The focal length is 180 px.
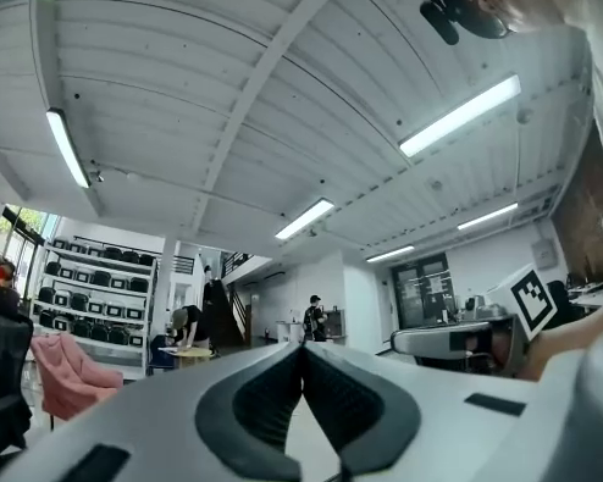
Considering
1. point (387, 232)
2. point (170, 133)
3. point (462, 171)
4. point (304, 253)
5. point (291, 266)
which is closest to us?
point (170, 133)

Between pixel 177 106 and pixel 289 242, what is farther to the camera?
pixel 289 242

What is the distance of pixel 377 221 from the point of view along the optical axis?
11.596 ft

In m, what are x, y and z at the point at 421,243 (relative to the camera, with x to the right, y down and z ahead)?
(3.169, 0.031, 4.377)

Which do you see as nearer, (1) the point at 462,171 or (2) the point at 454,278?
(1) the point at 462,171

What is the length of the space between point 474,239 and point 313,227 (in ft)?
14.360

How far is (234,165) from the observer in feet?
6.985

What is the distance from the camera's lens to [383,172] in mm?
2304

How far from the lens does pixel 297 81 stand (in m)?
1.284

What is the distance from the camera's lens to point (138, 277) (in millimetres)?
2354

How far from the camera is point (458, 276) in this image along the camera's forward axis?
418.9 centimetres

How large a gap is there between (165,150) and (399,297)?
6.450 meters

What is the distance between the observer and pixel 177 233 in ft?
10.807

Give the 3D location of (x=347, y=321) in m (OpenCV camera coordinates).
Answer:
(1.064, 1.861, 3.971)

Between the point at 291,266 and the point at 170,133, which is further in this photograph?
the point at 291,266

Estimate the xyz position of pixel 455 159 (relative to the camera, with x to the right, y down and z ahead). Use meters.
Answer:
(2.043, -1.122, 1.943)

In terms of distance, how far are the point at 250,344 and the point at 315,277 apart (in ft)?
9.400

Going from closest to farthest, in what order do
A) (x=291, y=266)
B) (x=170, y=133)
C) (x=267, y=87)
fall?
(x=267, y=87)
(x=170, y=133)
(x=291, y=266)

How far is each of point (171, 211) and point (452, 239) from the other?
6.598m

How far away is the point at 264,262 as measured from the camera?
4.896m

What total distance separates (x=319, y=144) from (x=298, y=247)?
2.815m

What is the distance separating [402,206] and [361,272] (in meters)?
2.331

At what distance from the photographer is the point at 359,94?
1.383 m
